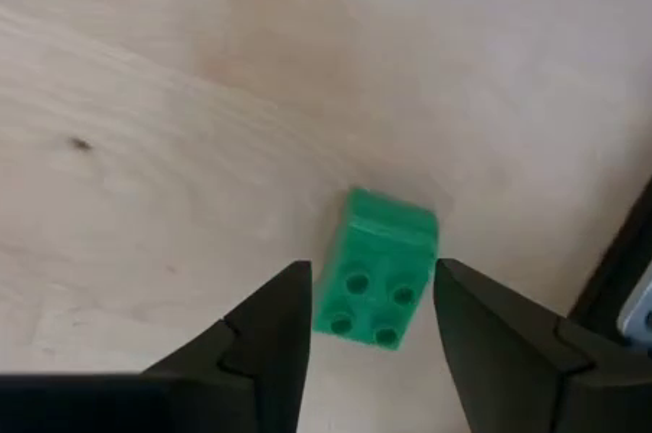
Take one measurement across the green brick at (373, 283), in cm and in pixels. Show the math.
True size: about 5.1 cm
Opposite edges: (355, 341), (401, 201)
Size in the image = sqrt((401 - 355)^2 + (341 - 201)^2) = 147 px
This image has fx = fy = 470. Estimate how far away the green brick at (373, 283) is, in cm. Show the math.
Distance = focal length * true size / size in the image = 470 * 5.1 / 147 = 16.3 cm
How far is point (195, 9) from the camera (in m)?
0.143
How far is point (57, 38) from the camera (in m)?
0.142
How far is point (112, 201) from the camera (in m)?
0.160
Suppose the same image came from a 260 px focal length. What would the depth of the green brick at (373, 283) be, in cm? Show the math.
Distance = focal length * true size / size in the image = 260 * 5.1 / 147 = 9.0 cm
